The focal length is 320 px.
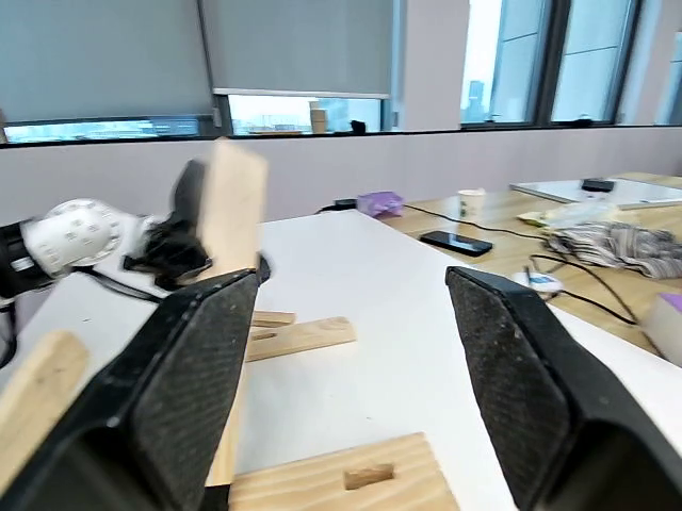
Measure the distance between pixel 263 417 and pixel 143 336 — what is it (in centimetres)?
29.1

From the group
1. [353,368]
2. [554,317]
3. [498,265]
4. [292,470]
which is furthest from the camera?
[498,265]

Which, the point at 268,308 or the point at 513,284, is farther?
the point at 268,308

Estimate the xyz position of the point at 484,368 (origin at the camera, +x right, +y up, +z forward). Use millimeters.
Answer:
(32, -24, 76)

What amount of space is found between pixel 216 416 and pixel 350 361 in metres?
0.326

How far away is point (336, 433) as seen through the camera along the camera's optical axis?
0.294 metres

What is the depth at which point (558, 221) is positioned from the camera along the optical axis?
0.823 m

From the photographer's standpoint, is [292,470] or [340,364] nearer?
[292,470]

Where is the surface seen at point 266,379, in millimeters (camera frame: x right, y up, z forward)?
(-90, -127, 364)

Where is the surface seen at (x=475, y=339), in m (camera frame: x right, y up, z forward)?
(0.032, -0.018, 0.080)

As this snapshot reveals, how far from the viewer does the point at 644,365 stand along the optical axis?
358mm

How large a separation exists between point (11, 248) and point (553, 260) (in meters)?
0.795

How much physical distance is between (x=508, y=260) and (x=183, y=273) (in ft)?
2.011

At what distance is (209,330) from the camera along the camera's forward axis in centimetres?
7.0

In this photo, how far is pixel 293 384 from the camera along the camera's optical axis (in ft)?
1.166

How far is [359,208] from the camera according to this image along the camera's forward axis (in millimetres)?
1064

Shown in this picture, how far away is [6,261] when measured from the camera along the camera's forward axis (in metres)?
0.272

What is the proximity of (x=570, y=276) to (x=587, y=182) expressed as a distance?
919 millimetres

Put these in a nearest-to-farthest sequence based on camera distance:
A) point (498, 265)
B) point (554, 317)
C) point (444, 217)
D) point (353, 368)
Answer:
point (554, 317) < point (353, 368) < point (498, 265) < point (444, 217)

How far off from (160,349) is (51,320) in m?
0.607

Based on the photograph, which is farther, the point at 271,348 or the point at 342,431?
the point at 271,348

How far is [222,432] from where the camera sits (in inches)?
3.05

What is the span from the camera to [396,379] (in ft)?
1.170
